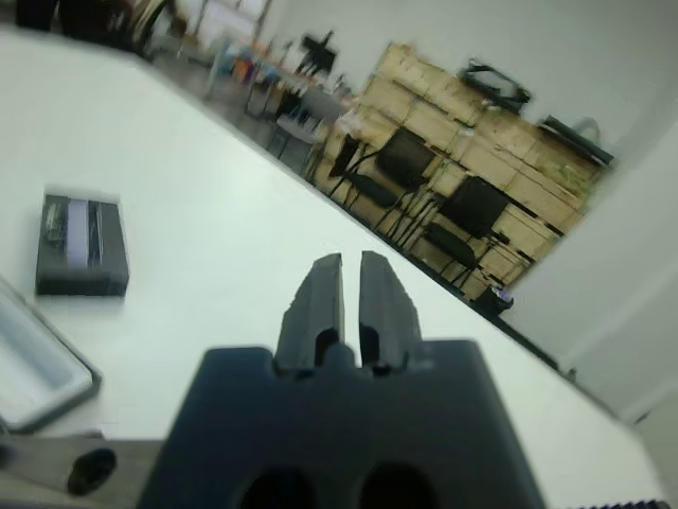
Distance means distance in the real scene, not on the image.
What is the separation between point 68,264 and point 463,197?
236.0cm

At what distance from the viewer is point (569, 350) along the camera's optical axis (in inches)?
86.03

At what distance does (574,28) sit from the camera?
2422 mm

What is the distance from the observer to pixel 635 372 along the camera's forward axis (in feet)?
6.507

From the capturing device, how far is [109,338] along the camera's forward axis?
0.717 ft

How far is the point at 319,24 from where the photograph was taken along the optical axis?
3.673 m

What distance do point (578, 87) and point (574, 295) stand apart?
1696mm

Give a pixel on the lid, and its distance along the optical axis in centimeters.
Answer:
(81, 244), 23.4 centimeters

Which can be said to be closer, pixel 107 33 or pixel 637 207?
pixel 107 33

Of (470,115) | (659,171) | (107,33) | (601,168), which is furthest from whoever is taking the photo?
(470,115)

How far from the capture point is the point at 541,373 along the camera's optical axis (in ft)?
1.834

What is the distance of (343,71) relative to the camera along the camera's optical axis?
11.856ft

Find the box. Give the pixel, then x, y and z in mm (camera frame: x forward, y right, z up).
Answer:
(36, 366), at (174, -178, -53)

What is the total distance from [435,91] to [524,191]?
1066 millimetres

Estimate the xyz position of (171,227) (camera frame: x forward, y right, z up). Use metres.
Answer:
(0.344, -0.196, 0.049)

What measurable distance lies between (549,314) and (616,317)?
377mm

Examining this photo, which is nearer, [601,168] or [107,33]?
[107,33]

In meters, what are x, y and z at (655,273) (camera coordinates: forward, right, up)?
(1.910, 1.892, -0.005)

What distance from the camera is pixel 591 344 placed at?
211.1 centimetres
